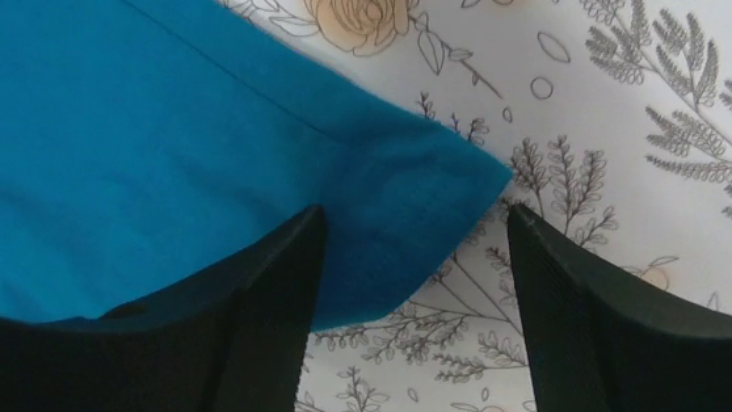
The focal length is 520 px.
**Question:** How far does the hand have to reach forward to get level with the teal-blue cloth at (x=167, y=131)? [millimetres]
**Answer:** about 19 millimeters

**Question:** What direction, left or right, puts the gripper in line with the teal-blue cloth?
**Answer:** left

